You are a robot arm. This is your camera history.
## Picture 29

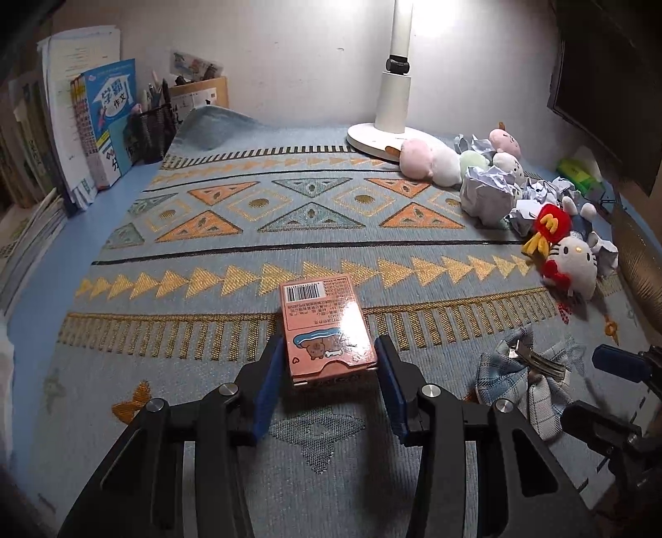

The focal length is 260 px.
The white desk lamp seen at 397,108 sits 0.314 metres from the camera.
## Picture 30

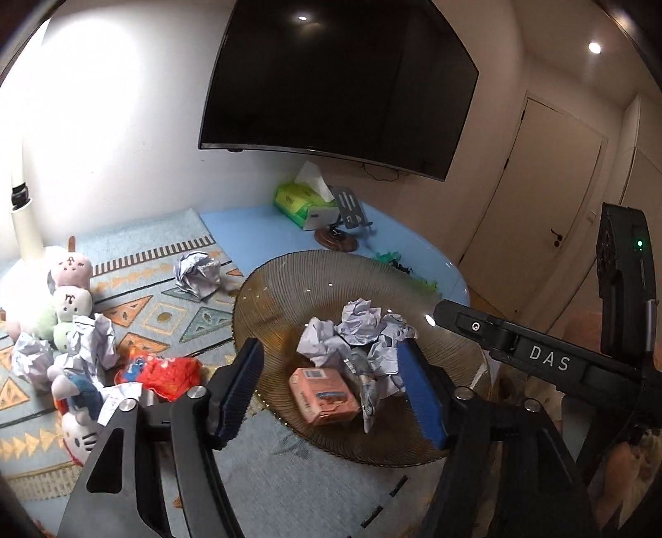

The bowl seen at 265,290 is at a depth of 0.251 metres.
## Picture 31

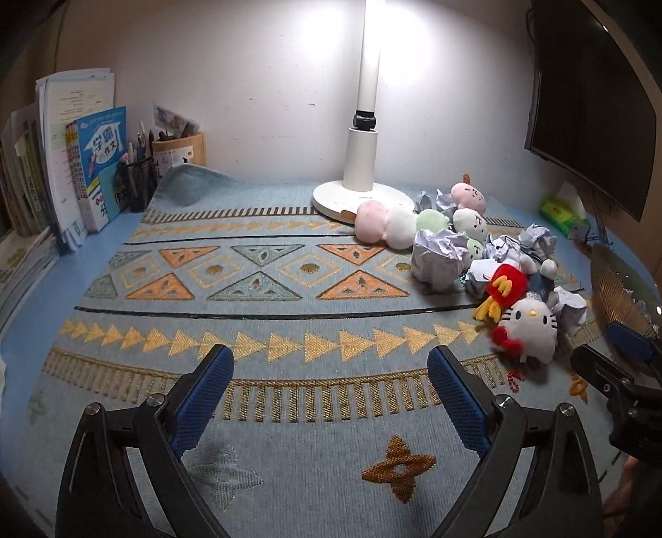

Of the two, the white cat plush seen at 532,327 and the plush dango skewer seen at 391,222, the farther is the plush dango skewer.
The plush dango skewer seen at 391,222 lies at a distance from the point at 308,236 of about 0.100 metres.
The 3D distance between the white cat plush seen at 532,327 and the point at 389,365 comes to 0.119 metres.
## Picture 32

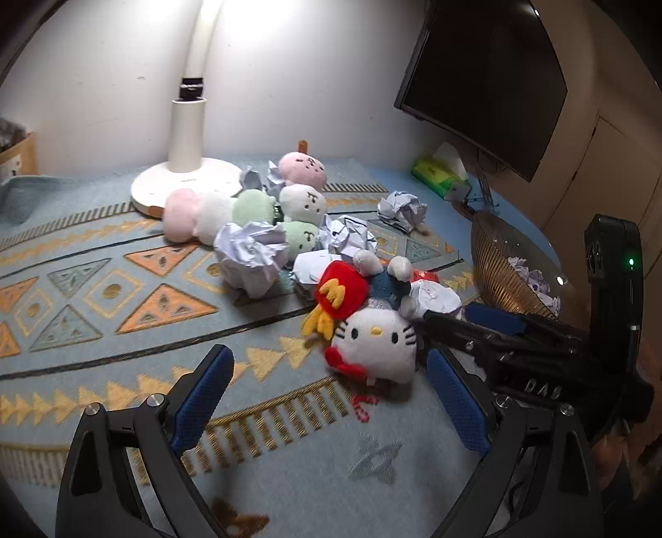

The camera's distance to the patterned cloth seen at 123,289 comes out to 0.160 metres.
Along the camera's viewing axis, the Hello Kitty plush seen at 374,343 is 0.149 metres out.
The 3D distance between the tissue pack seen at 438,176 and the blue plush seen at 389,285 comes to 0.502 metres.
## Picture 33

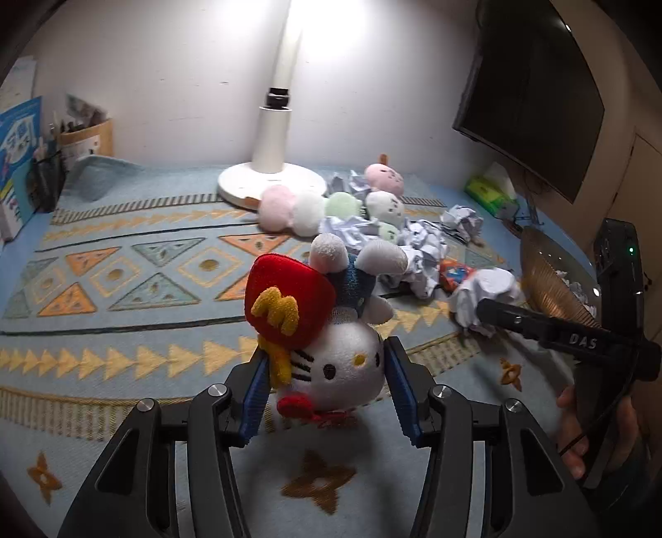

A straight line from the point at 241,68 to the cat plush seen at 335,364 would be 0.421 metres long.
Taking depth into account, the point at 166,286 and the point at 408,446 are 0.220 metres apart.
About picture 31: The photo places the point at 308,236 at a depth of 0.301 metres.
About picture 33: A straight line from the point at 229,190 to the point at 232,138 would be 0.138 metres long.
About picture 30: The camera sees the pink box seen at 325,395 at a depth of 0.187 metres.
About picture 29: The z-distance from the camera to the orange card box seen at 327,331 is 0.116 metres.
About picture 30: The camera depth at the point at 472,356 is 0.247 metres.
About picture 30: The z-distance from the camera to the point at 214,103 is 0.267 metres.
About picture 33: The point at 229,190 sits 0.291 metres from the camera.
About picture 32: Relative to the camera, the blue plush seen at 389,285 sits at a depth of 0.160 metres.
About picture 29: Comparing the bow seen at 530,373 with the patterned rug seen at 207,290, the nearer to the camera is the bow.
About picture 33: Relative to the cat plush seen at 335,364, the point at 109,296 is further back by 0.065 metres.
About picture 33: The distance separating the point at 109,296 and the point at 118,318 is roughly 0.029 metres.
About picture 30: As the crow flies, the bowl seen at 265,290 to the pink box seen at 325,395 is 0.120 metres.
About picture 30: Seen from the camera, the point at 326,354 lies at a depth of 0.231 metres.
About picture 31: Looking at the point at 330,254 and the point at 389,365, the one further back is the point at 330,254.
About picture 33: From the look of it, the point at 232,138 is 0.354 metres from the camera.
